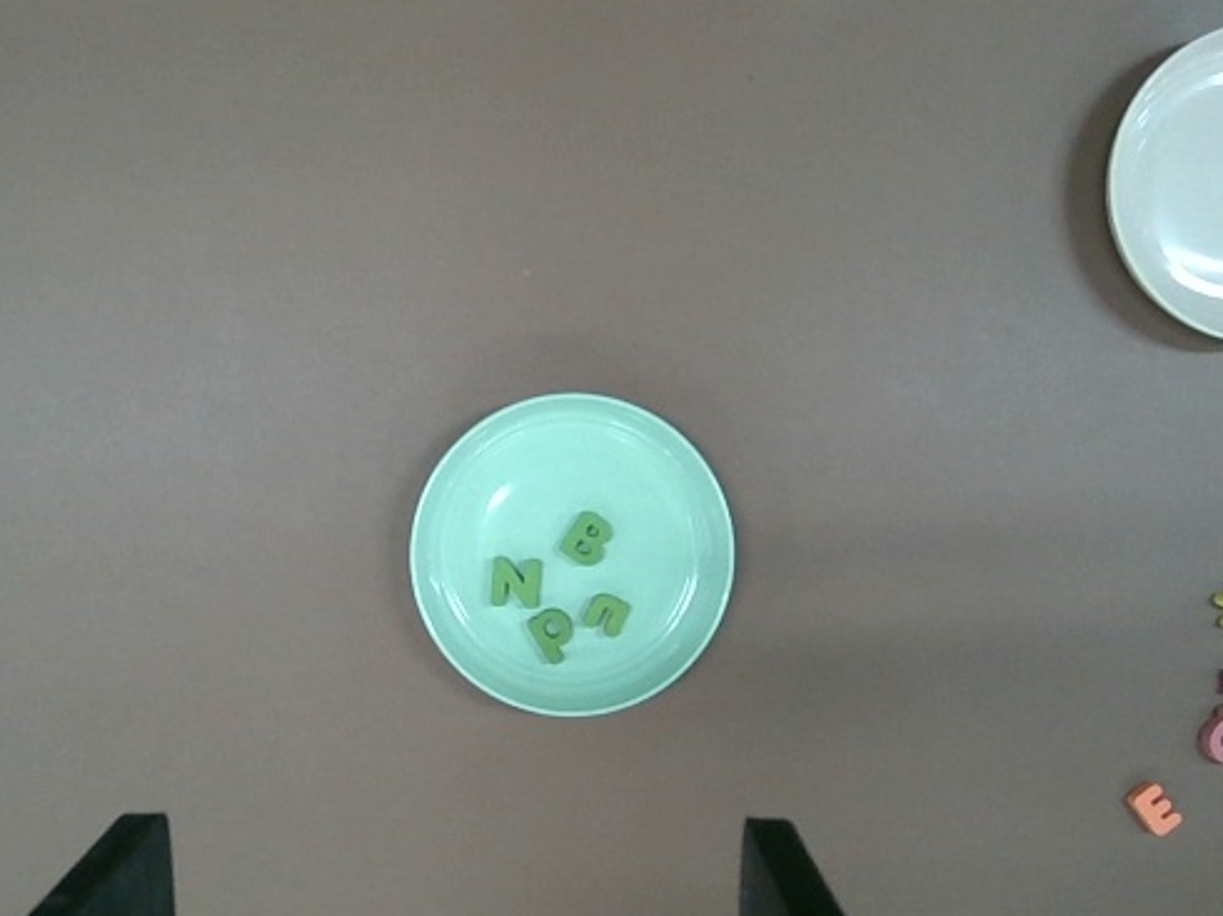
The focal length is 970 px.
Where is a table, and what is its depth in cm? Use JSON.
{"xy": [88, 273], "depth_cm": 60.9}
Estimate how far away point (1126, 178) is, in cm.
60.8
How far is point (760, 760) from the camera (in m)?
0.631
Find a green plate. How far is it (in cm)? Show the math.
Location: (462, 500)
Opposite edges: (410, 554), (735, 554)
Span in pixels = 735 - 410 = 325 px
Physical span ≈ 20.1 cm
Depth = focal length × physical span / span in pixels = 970 × 20.1 / 325 = 60.0 cm
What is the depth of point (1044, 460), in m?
0.627
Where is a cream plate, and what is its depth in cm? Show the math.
Location: (1181, 160)
Opposite edges: (1206, 36), (1206, 335)
Span in pixels = 335 - 36 = 299 px
Physical span ≈ 18.5 cm
Depth = focal length × physical span / span in pixels = 970 × 18.5 / 299 = 60.0 cm
